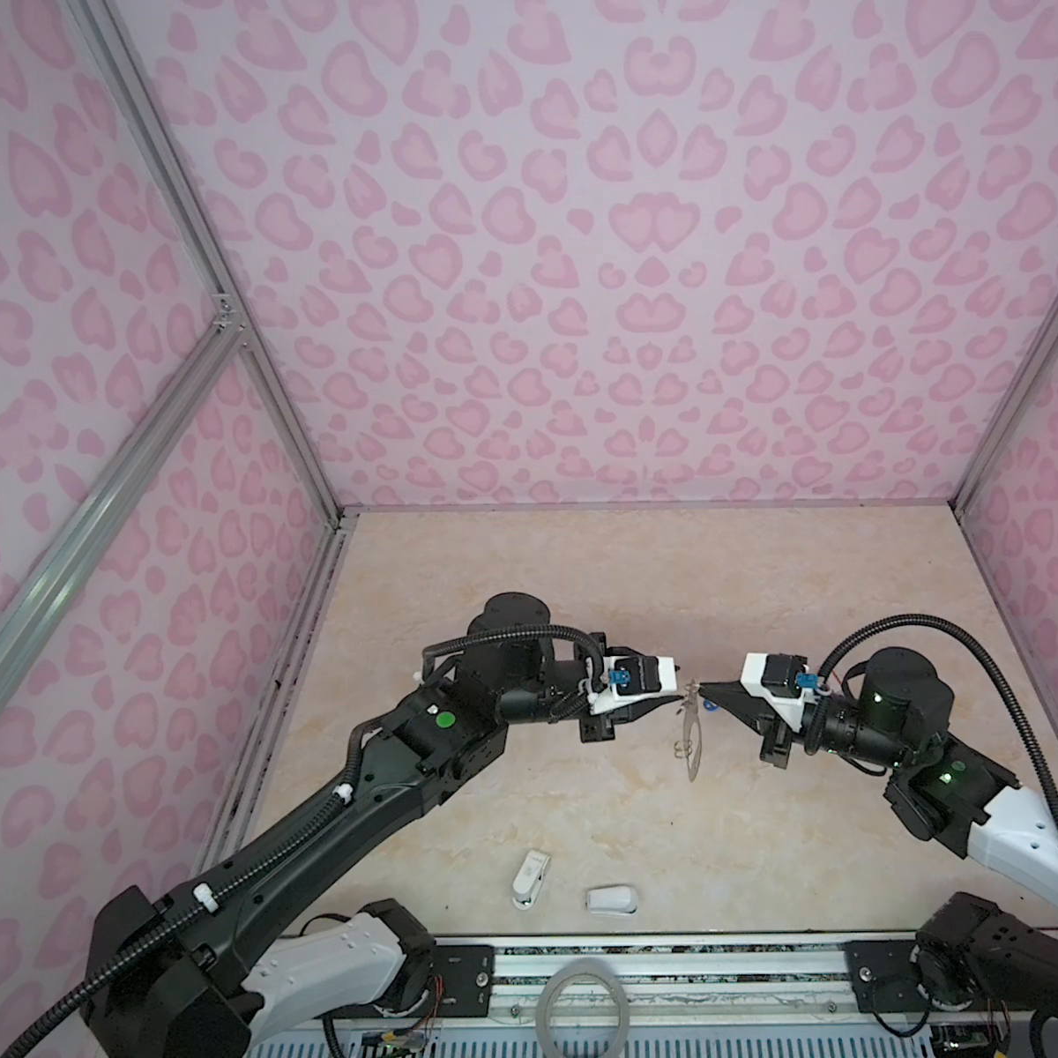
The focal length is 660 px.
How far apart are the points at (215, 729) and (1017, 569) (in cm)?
128.0
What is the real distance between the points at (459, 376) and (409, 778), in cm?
72.4
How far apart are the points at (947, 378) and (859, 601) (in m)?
0.385
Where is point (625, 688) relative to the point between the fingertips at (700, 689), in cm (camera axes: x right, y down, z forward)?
-8.1, -2.8, -14.1
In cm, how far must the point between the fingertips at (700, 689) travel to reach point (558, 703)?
16.9
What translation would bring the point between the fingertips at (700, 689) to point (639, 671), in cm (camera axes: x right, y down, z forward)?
-7.0, -4.3, -15.0
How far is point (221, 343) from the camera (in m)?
0.887
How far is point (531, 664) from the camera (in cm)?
56.8
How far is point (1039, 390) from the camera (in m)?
1.035
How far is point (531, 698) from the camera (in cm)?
59.3
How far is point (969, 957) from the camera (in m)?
0.629
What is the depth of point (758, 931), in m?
0.784
